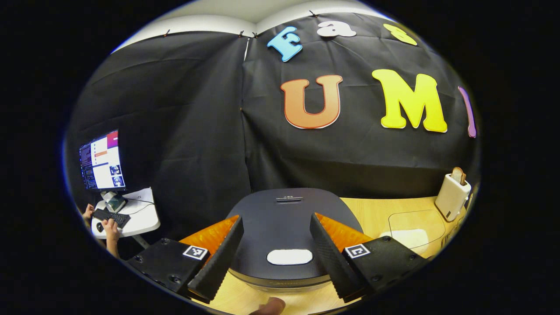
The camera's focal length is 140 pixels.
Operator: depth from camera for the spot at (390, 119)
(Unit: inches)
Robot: 15
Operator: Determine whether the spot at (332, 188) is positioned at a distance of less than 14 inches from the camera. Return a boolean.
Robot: False
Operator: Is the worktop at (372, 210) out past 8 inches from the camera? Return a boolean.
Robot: True
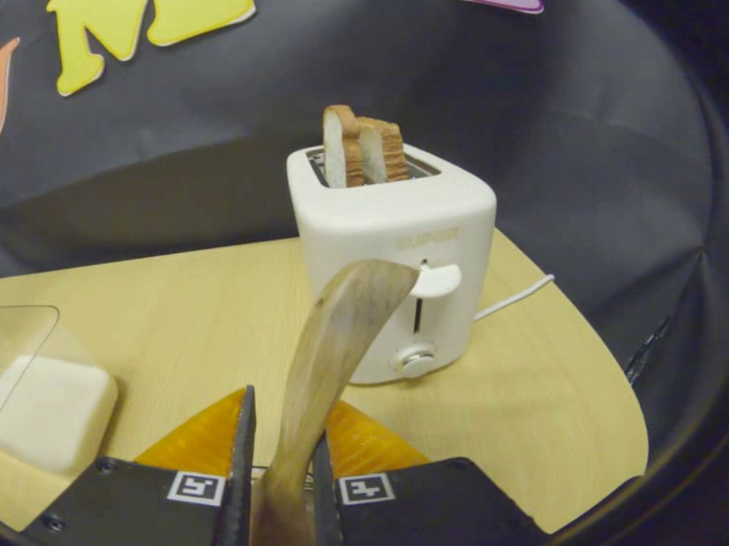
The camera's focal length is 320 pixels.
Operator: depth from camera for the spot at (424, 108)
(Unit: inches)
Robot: 15
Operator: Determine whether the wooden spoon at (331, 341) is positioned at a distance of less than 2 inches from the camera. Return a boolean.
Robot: False
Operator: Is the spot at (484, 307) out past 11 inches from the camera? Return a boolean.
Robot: True
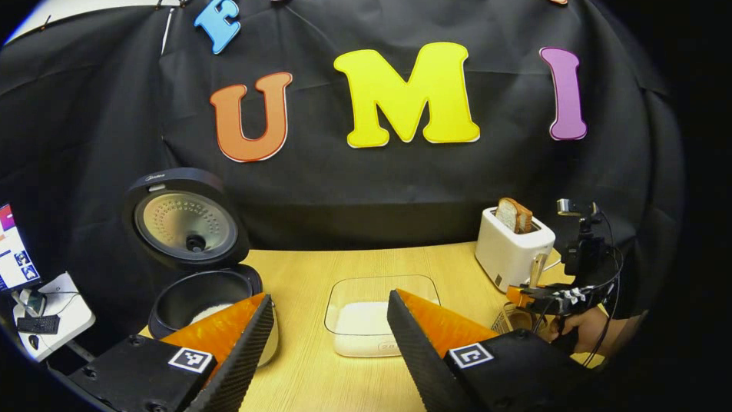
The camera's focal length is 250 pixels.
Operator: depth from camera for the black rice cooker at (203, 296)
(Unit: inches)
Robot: 15
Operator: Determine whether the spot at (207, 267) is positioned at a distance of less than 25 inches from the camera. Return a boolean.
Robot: True
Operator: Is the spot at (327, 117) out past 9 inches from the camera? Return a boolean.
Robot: True
